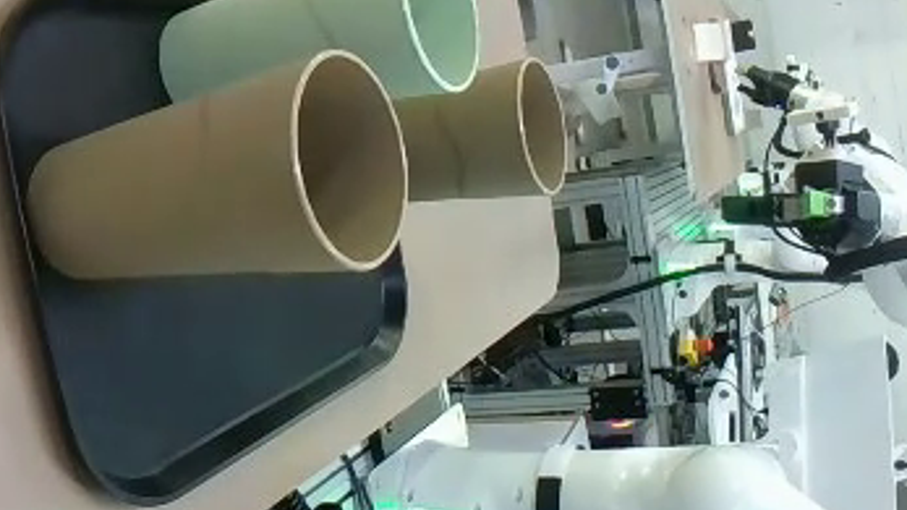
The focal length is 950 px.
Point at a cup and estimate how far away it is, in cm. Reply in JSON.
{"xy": [278, 173], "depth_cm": 32.4}
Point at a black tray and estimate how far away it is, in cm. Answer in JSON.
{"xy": [173, 370], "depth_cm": 48.7}
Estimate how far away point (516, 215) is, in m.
0.970
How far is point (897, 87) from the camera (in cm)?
455.3
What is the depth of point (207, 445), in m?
0.503
